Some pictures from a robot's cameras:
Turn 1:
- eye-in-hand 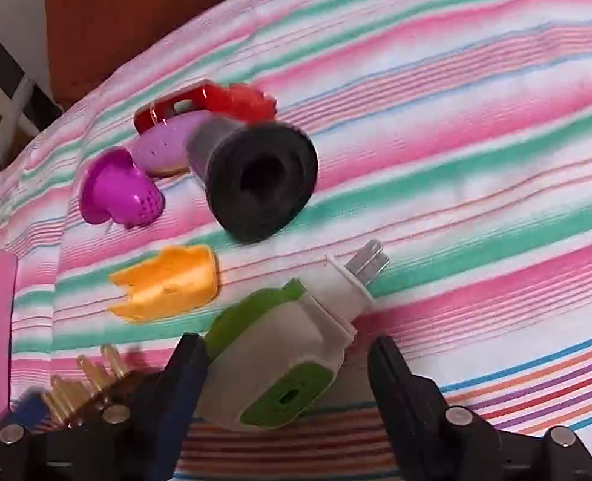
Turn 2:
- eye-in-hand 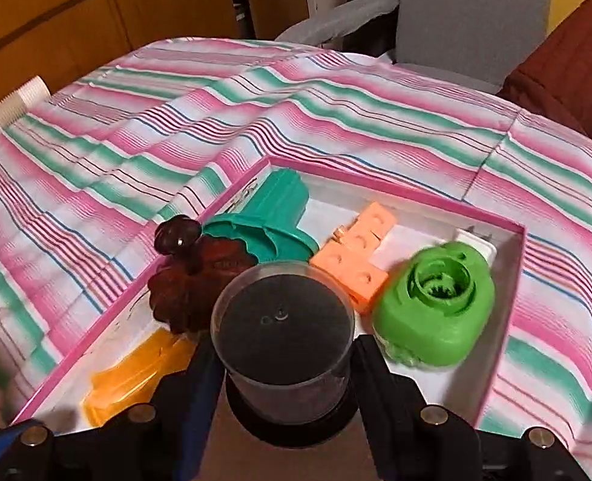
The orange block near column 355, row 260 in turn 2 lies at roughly 196 millimeters from the camera.
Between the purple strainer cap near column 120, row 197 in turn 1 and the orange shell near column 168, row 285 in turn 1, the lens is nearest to the orange shell.
